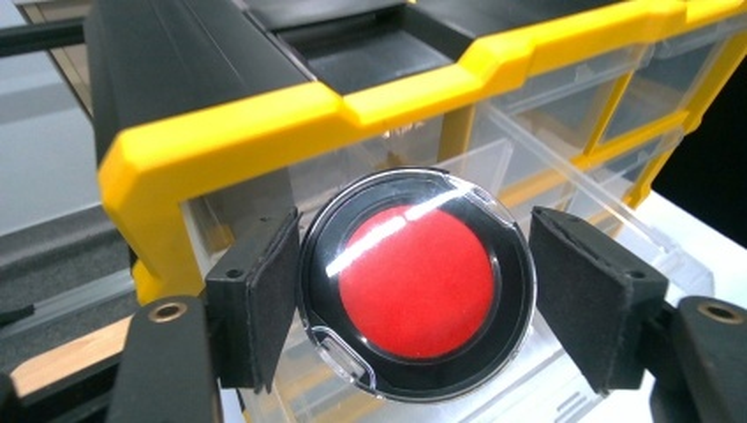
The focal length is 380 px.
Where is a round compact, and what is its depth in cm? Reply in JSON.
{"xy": [416, 293], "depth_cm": 7.9}
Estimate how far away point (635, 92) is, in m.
0.248
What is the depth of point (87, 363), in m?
0.396
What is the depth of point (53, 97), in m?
1.106
